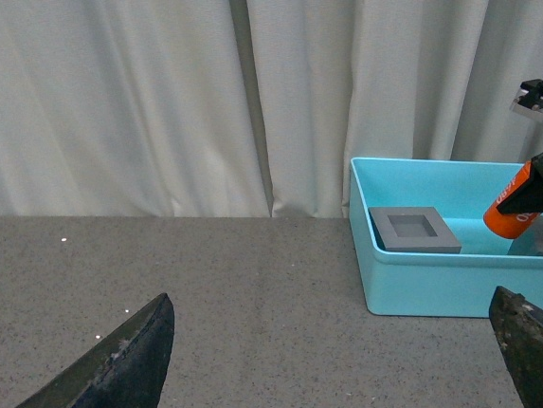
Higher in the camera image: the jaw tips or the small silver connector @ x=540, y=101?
the small silver connector @ x=540, y=101
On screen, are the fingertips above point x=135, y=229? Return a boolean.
false
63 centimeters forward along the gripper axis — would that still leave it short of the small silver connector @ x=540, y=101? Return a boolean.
false
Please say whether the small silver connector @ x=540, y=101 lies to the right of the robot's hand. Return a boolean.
true
